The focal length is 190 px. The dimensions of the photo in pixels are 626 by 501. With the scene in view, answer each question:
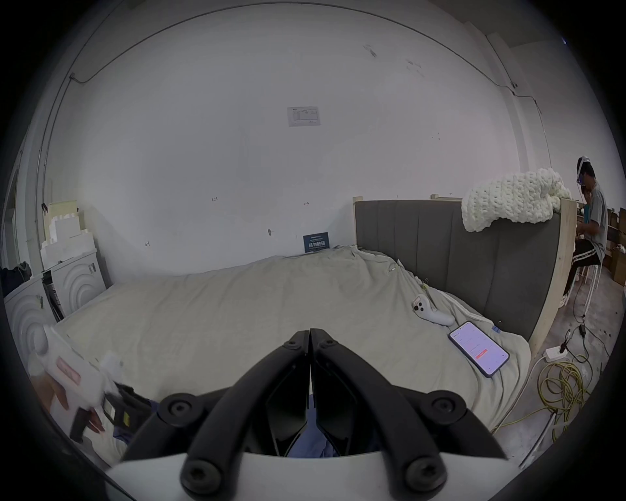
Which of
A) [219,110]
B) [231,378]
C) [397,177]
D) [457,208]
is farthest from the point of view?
[397,177]

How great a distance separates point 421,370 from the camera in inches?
11.36

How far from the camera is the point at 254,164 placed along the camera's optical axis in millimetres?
1098

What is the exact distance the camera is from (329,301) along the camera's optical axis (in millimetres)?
599

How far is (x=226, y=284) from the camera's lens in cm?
83.7

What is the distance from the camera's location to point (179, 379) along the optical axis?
0.974 ft

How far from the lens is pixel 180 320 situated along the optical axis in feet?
1.757

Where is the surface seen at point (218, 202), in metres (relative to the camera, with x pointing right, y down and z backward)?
(-0.629, -0.324, -1.103)

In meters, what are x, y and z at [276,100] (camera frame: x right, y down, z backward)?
(-0.255, -1.057, -1.007)

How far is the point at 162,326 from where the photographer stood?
0.491 meters

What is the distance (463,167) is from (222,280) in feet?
7.865

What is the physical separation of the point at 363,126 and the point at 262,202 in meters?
0.943

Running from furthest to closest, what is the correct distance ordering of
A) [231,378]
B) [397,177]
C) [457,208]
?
[397,177] > [457,208] > [231,378]

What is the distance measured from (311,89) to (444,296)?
4.913 feet

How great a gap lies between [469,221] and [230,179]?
124.8 centimetres

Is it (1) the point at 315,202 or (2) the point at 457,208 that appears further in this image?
(1) the point at 315,202

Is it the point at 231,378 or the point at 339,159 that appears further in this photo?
the point at 339,159

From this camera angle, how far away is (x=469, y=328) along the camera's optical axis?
323 millimetres

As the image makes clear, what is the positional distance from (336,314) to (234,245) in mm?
926

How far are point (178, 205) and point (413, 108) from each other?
208.7 centimetres

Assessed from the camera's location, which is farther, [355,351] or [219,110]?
[219,110]

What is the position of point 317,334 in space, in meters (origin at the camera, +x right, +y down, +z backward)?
(0.002, 0.047, -0.099)

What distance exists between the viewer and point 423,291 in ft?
1.705
